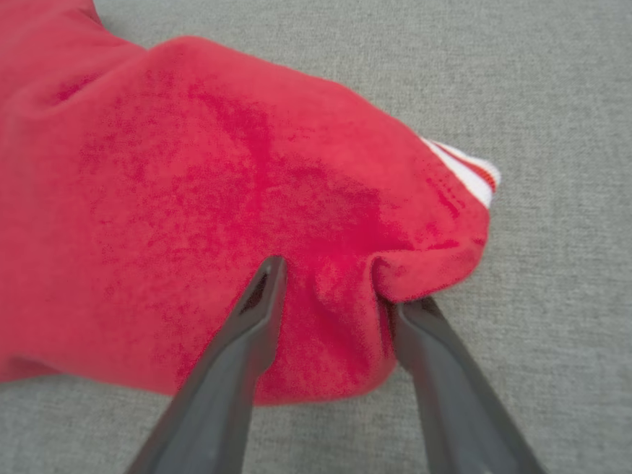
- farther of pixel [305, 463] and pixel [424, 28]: Pixel [424, 28].
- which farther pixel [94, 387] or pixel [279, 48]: Pixel [279, 48].
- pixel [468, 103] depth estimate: 5.8 inches.
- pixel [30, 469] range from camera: 4.4 inches.
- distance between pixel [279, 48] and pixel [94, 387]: 6.8 inches.
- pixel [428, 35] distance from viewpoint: 6.9 inches.
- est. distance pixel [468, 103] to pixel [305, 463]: 5.7 inches.
